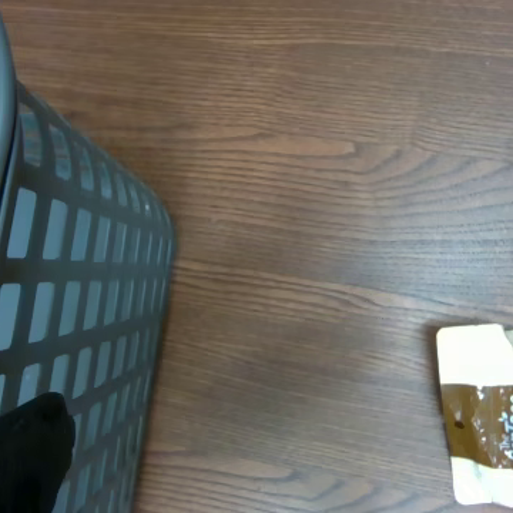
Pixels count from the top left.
Operator: How far should the end effector advance along its axis to be level with the grey basket at (37, 247)? (Unit: inches)
Robot: Approx. 3.8 inches
Operator: Is the grey basket at (37, 247) on the gripper's line, within 2 inches?
Robot: No
